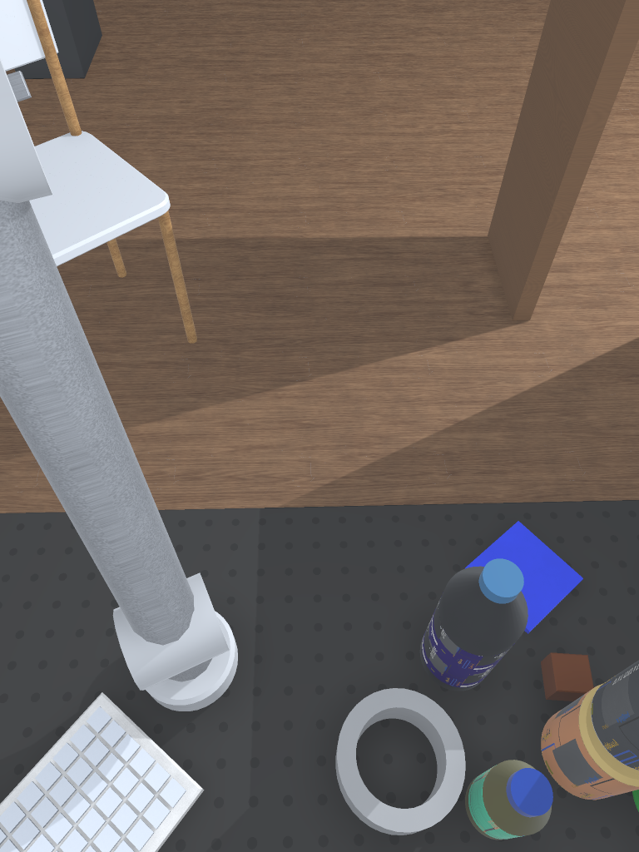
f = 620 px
I'd like to know the distance between the surface at 540,355 and the bottle at 474,624. Tell me briefly.
Answer:
Straight line: 1.42 m.
what's the real distance the surface at 638,718 to the cube at 566,676
Tell me briefly.
Answer:
Just about 0.17 m.
Between the cube at 566,676 and the surface at 507,293, which is nearer the lens? Tell me briefly.
Answer:
The cube at 566,676.
Compared to the surface at 76,463, how much farther from the lens is the surface at 540,355? Tell me briefly.
Answer:
Close to 1.39 m.
